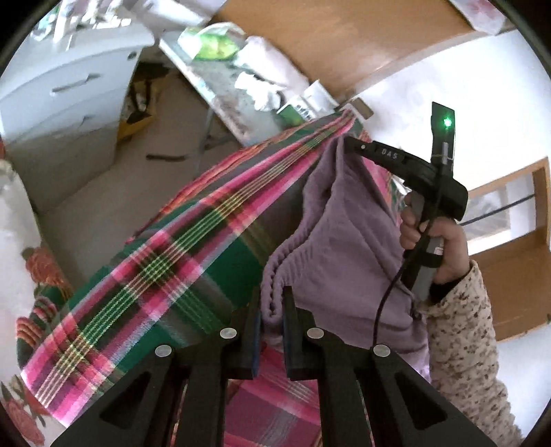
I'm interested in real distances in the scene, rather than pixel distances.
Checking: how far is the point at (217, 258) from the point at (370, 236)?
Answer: Straight line: 19.5 cm.
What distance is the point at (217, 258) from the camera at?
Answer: Maybe 13.1 cm.
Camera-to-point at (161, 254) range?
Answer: It's about 10.9 cm away.
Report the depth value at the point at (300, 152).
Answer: It's about 23.5 cm away.
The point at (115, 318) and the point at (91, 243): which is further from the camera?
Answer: I'd go with the point at (91, 243).
